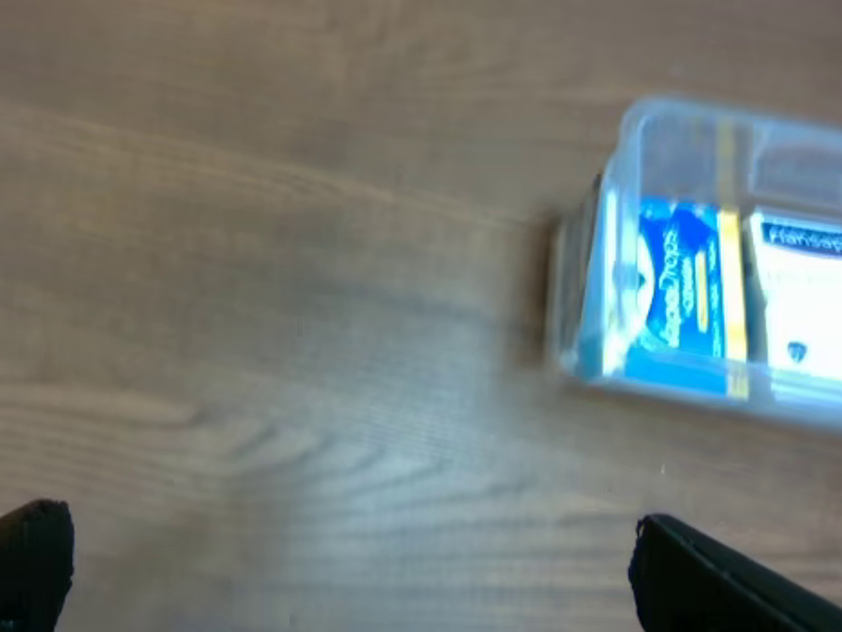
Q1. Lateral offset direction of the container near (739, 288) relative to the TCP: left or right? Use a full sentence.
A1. Aligning the TCP with the container near (739, 288) requires a shift to the right.

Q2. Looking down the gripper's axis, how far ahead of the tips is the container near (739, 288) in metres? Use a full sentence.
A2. In the pointing direction, the distance still to close between the jaws and the container near (739, 288) is 0.234 metres.

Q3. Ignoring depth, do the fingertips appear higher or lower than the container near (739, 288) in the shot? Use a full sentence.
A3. The fingertips are lower in the shot.

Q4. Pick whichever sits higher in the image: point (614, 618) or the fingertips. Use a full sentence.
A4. The fingertips are higher in the image.

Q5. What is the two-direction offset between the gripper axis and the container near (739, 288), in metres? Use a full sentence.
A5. To center the container near (739, 288) on the tool axis, the gripper moves 0.219 metres to the right and 0.052 metres down.

